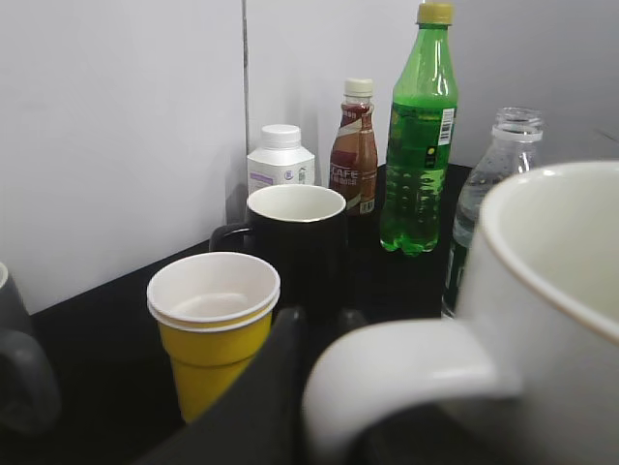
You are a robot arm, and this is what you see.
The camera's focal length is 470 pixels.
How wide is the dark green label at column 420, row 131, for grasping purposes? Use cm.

5.6 cm

